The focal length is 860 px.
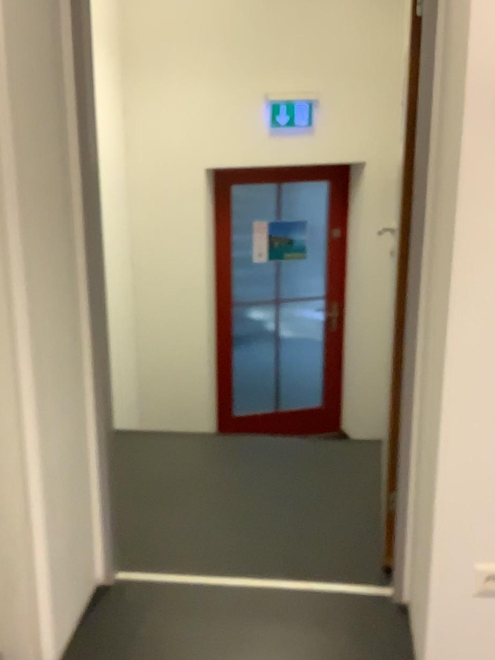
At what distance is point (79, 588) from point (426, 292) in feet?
4.58

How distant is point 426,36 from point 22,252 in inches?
45.7

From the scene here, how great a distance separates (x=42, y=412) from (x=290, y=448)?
1843 mm

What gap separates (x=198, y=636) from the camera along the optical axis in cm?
249

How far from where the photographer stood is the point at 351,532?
3.12 metres

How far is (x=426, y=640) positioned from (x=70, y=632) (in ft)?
3.37

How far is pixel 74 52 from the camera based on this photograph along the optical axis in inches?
87.6

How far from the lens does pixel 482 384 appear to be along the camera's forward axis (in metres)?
2.04

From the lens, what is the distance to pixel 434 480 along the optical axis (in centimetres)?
215

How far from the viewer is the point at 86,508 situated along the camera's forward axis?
8.66ft

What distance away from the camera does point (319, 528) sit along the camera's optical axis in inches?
124

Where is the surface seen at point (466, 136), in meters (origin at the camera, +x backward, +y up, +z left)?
(-1.91, 0.42, -0.48)

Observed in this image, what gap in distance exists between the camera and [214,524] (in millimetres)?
3177

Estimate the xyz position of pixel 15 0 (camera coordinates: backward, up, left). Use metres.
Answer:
(-2.05, 0.78, 0.55)

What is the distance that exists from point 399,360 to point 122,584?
1140mm

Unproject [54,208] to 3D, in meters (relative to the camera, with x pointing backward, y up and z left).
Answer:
(-2.27, 0.32, 0.51)

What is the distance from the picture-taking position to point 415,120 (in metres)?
2.34
